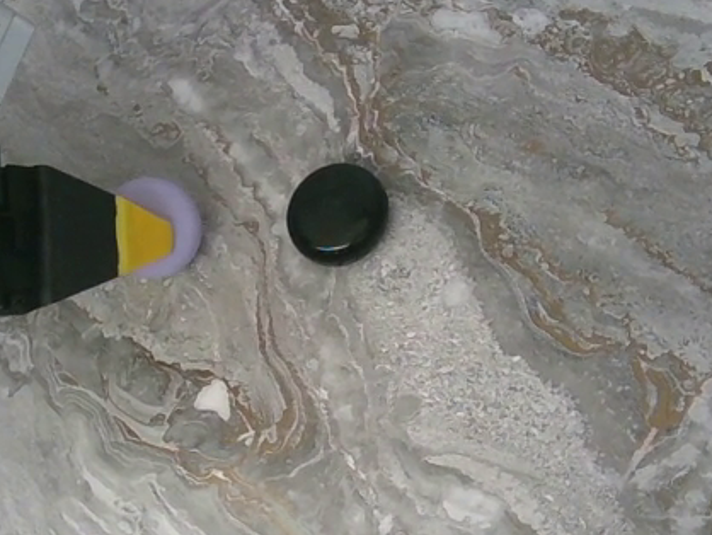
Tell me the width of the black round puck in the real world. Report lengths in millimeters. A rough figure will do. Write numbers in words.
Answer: Forty-seven millimetres.
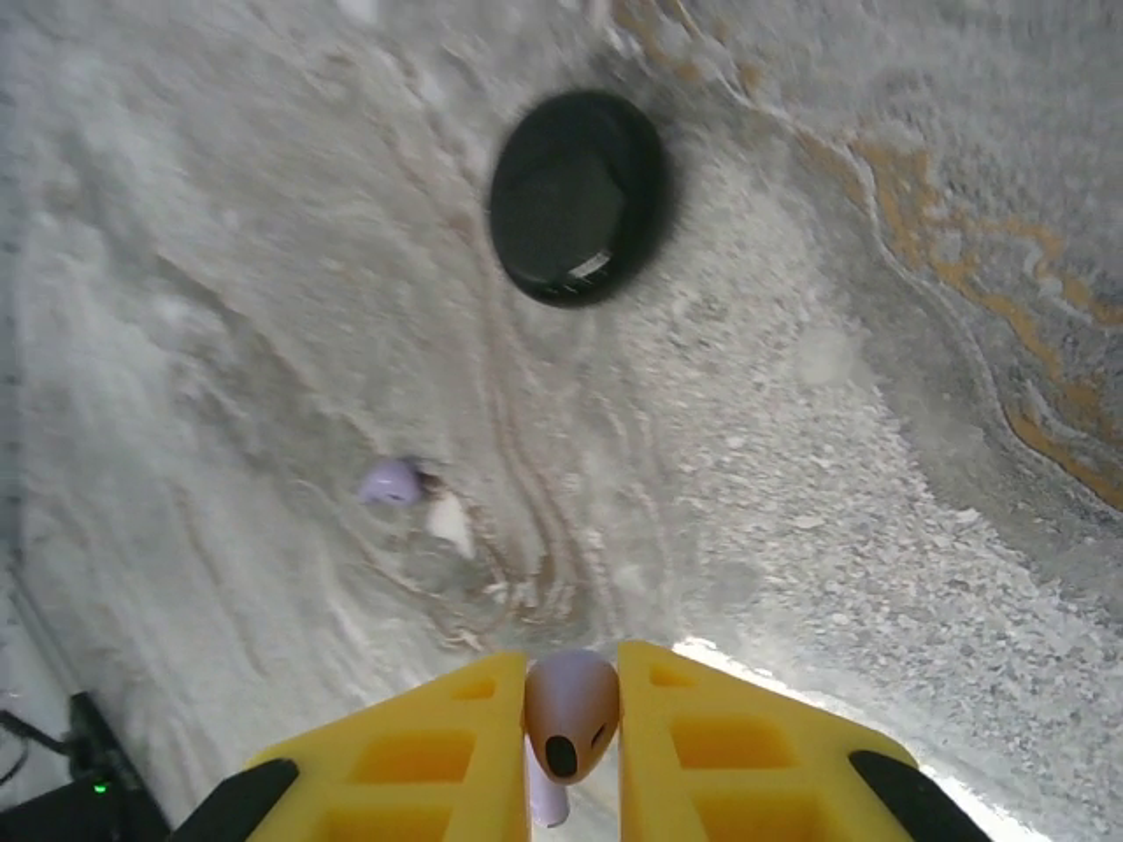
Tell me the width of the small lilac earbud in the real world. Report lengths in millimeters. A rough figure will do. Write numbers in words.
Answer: Fourteen millimetres.
